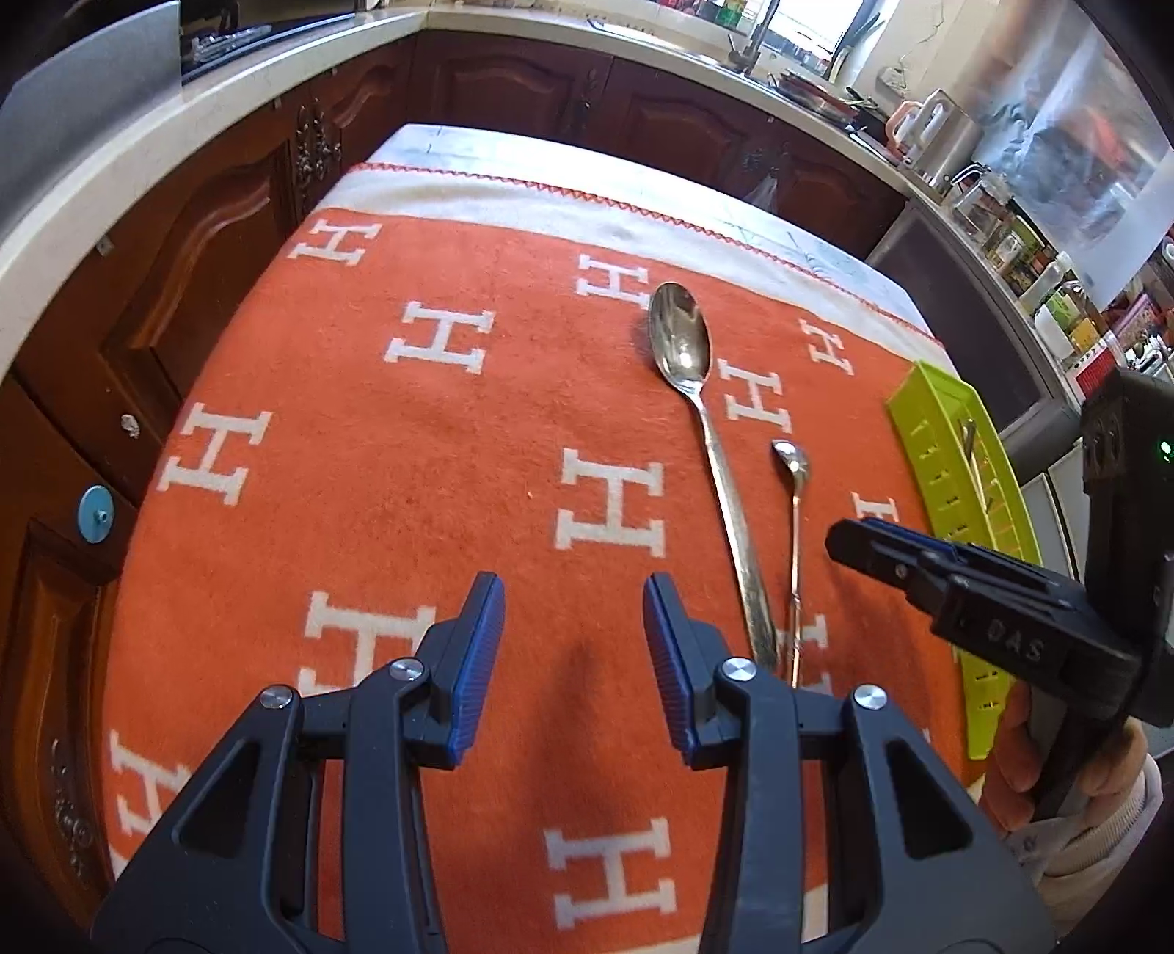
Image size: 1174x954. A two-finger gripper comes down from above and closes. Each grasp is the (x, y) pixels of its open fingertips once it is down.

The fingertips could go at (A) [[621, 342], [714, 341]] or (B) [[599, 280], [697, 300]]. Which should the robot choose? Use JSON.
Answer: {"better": "A", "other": "misses"}

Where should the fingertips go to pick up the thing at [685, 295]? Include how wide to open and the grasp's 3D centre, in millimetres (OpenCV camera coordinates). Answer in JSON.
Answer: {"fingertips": [[627, 355], [724, 364]], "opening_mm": 61, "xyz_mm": [56, -54, 234]}

